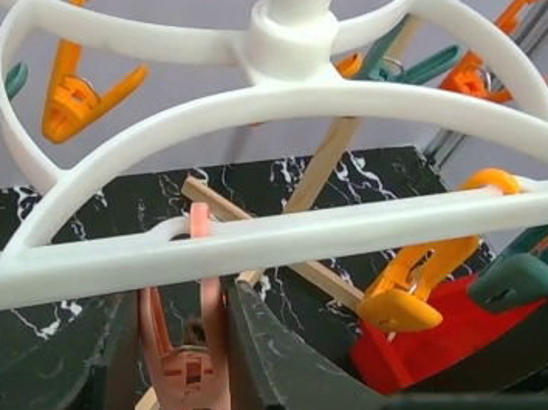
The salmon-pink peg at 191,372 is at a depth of 13.7 centimetres.
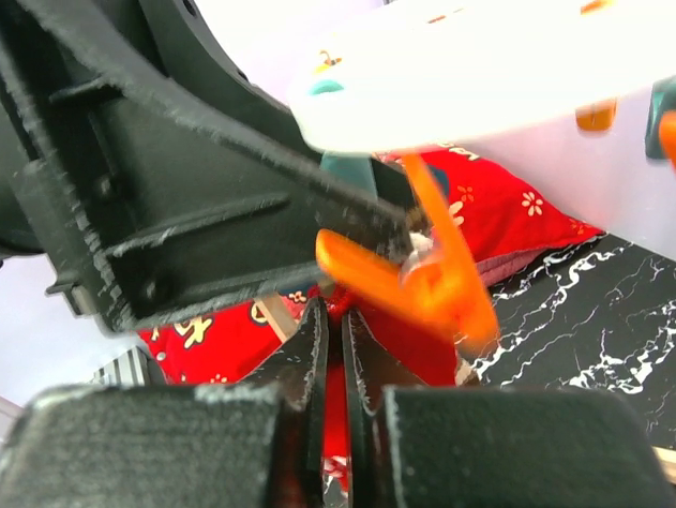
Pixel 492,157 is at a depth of 76.2 centimetres.
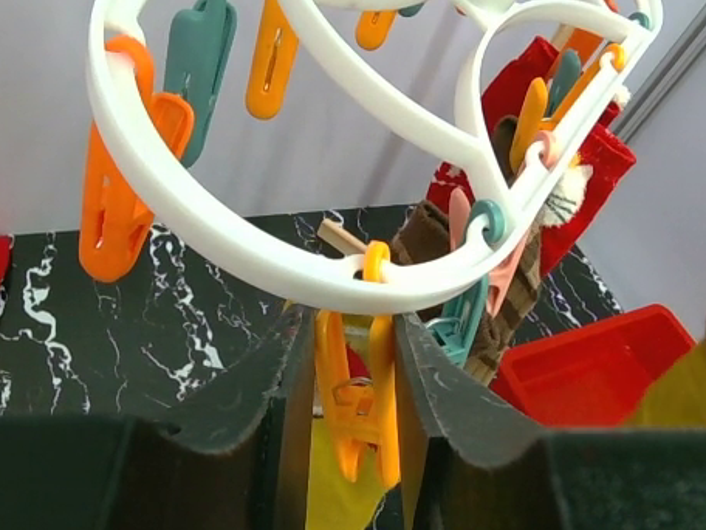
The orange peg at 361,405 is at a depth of 16.8 centimetres.
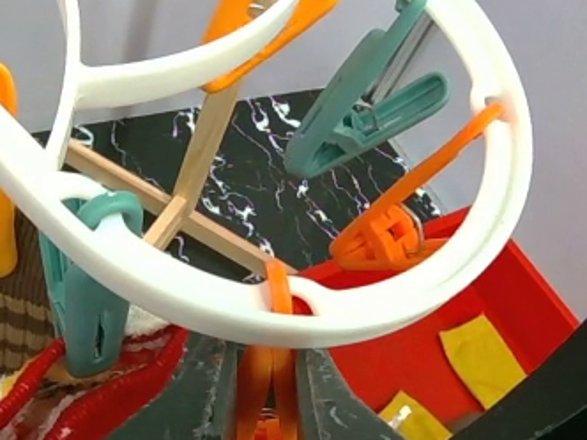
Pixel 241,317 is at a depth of 12.1 centimetres.
